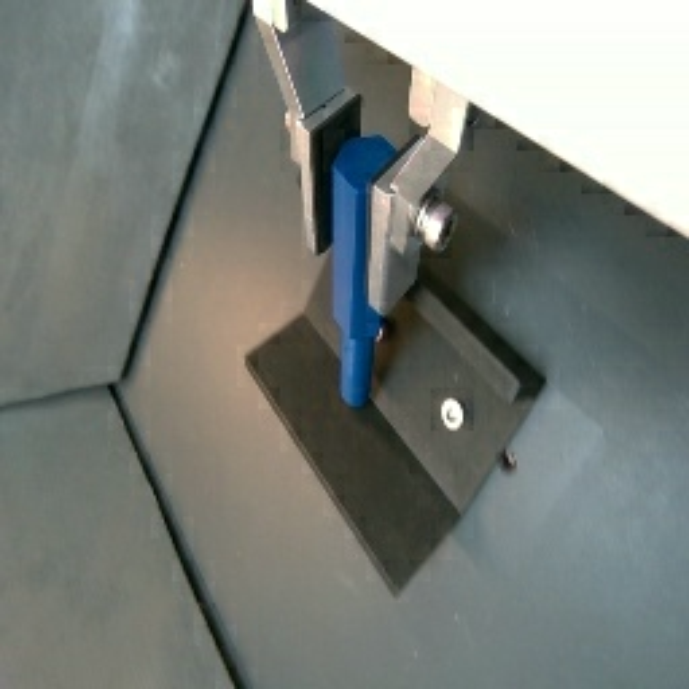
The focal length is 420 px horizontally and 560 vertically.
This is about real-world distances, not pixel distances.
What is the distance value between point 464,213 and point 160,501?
285mm

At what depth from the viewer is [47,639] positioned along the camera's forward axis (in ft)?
0.946

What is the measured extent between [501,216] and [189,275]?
233mm

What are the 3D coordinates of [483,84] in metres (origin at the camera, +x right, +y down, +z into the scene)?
(0.024, -0.032, 0.069)

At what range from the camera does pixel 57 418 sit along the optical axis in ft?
1.217

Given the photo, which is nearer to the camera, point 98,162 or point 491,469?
point 491,469

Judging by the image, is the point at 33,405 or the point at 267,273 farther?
the point at 33,405

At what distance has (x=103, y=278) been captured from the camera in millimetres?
344

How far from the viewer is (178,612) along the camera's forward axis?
29.3 cm

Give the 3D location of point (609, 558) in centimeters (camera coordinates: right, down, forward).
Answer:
(10.5, 6.2, 16.1)

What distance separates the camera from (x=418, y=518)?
18.7 cm

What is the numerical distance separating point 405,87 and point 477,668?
0.708 ft

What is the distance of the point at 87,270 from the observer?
0.342 m

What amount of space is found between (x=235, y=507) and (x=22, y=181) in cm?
25.1

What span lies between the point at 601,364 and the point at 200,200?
0.276 m

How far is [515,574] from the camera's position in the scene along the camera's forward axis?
18.0 centimetres

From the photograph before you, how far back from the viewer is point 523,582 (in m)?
0.178

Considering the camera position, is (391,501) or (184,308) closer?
(391,501)

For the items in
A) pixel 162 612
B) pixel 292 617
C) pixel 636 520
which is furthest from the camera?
pixel 162 612

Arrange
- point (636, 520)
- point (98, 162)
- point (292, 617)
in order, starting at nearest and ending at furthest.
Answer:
point (636, 520)
point (292, 617)
point (98, 162)

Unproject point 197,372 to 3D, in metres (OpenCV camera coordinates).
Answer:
(-0.105, 0.016, 0.316)

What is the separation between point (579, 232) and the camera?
0.171 m

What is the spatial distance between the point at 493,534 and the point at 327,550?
0.096 m
